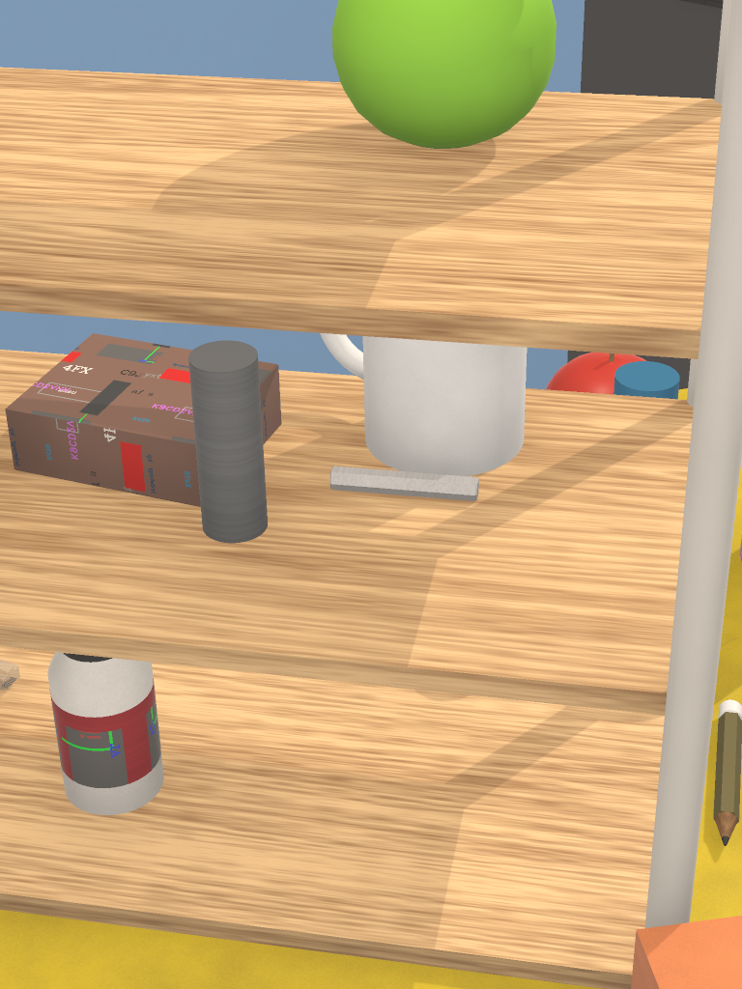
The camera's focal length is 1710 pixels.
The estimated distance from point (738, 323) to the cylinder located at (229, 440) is 8.3 in.
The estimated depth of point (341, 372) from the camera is 54.5 in.
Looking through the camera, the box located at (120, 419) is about 26.4 in away.
